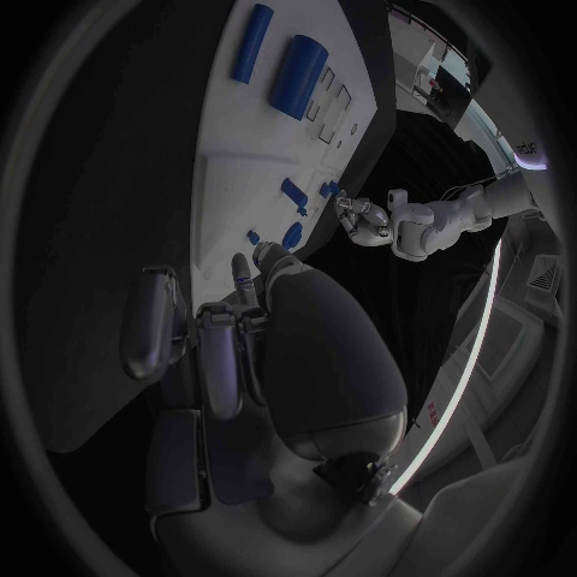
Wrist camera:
Are the camera and the surface at (372, 138) separated by more than 0.1 metres? -> Yes.
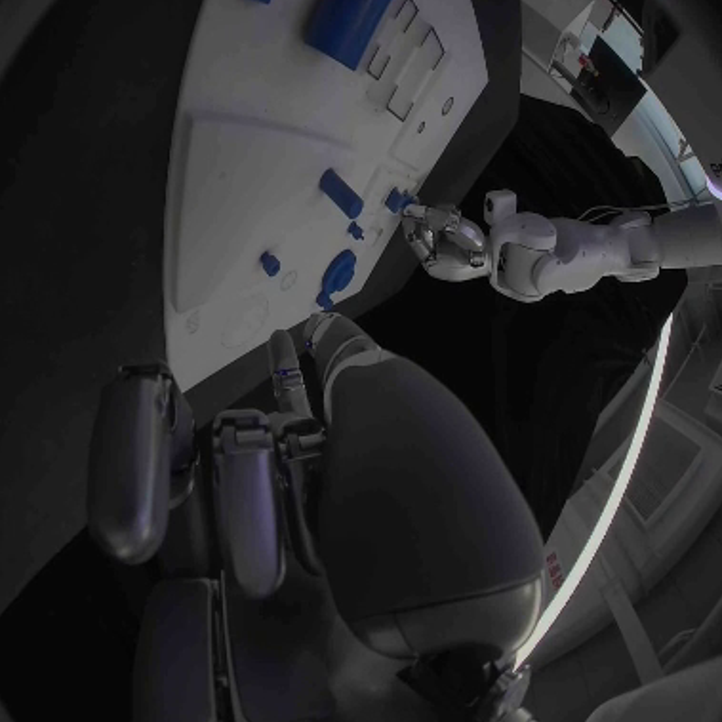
Are the camera and the surface at (547, 322) separated by more than 0.7 metres? -> Yes.
